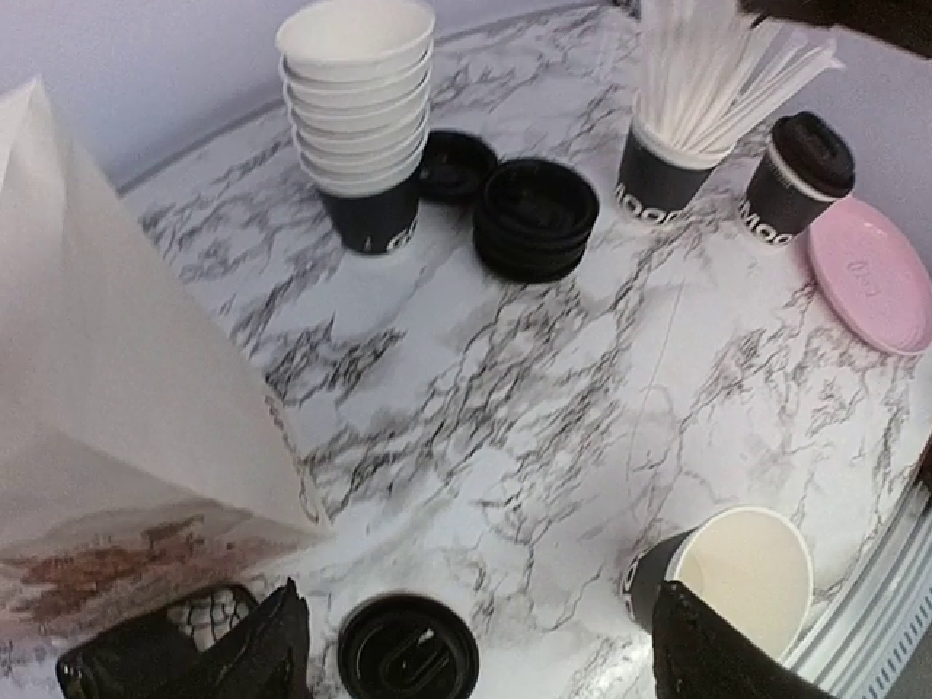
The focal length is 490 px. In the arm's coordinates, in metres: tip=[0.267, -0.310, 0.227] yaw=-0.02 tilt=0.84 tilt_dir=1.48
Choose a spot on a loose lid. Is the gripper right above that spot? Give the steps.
Loose lid: pixel (408, 651)
Spot straight below the gripper: (456, 578)
Error right in the picture ≈ -0.029 m
Error up in the picture ≈ -0.048 m
Picture right, in the arm's axes = (cos(yaw), sin(yaw)) = (cos(-0.02), sin(-0.02)) = (1.000, -0.020)
Picture up, in the arm's axes = (-sin(yaw), cos(yaw)) = (0.020, 1.000)
Move = error right × picture right + error up × picture up = -0.029 × (1.000, -0.020) + (-0.048) × (0.020, 1.000) = (-0.030, -0.047) m
New position = tip + move = (0.267, -0.310) + (-0.030, -0.047) = (0.237, -0.357) m
Distance to move = √((-0.030)² + (-0.047)²) = 0.056 m
Lined up (within 0.02 m)? 0.056 ≥ 0.02, so no
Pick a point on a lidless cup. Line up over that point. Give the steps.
Lidless cup: pixel (736, 575)
Spot straight below the gripper: (456, 578)
Error right in the picture ≈ 0.160 m
Error up in the picture ≈ -0.010 m
Picture right, in the arm's axes = (cos(yaw), sin(yaw)) = (cos(-0.02), sin(-0.02)) = (1.000, -0.020)
Picture up, in the arm's axes = (-sin(yaw), cos(yaw)) = (0.020, 1.000)
Move = error right × picture right + error up × picture up = 0.160 × (1.000, -0.020) + (-0.010) × (0.020, 1.000) = (0.160, -0.013) m
New position = tip + move = (0.267, -0.310) + (0.160, -0.013) = (0.427, -0.323) m
Distance to move = √(0.160² + (-0.013)²) = 0.161 m
Lined up before the move (within 0.02 m)? 0.161 ≥ 0.02, so no
